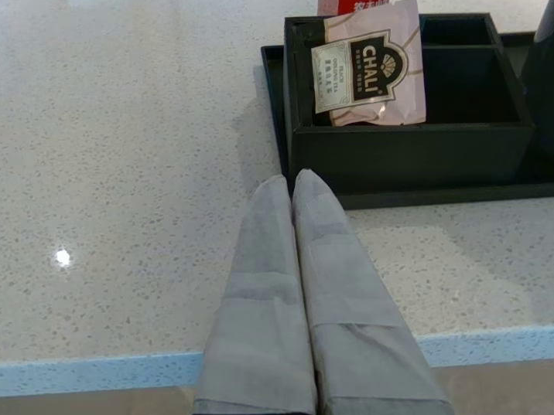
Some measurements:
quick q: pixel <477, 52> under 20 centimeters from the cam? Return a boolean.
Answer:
False
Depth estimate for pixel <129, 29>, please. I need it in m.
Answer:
0.611 meters
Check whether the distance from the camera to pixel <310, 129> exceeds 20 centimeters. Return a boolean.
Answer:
True
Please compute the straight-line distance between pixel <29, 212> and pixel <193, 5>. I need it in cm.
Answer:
40.3 centimeters
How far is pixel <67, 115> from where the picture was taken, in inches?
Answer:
18.6 inches
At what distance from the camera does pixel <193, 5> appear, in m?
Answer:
0.665 meters
